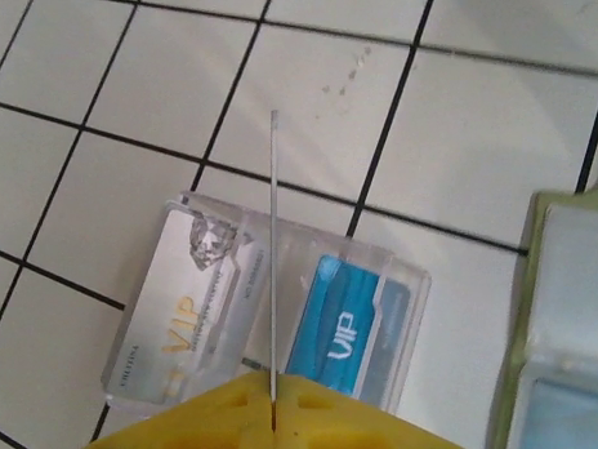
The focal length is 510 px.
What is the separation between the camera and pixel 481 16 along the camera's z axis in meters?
0.290

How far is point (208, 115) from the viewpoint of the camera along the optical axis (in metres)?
0.316

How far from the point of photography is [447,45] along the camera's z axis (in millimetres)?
291

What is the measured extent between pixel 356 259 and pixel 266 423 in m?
0.182

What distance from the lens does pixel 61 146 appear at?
339mm

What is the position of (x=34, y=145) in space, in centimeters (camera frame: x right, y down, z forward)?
(-18.7, -5.6, 34.5)

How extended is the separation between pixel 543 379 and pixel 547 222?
0.073 m

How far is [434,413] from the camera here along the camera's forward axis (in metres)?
0.247

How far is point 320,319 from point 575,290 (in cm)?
11.6

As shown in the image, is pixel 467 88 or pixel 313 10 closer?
pixel 467 88

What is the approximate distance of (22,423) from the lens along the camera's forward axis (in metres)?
0.296

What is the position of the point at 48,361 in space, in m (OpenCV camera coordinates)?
(-0.154, 0.084, 0.302)

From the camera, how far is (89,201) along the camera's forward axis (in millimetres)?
323

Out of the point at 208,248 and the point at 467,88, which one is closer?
the point at 208,248

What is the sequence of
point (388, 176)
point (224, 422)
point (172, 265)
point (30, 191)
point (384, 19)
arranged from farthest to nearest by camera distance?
point (30, 191), point (384, 19), point (388, 176), point (172, 265), point (224, 422)

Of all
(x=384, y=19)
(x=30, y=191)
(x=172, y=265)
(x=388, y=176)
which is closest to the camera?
(x=172, y=265)

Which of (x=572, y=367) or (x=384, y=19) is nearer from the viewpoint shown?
(x=572, y=367)

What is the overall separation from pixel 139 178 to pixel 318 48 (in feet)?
0.451

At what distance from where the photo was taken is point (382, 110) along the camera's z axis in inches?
11.43

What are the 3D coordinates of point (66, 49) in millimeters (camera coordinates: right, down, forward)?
(-171, -128, 359)

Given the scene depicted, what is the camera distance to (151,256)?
0.223 metres

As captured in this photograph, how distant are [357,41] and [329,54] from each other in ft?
0.059

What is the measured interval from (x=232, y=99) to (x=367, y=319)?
0.161 metres
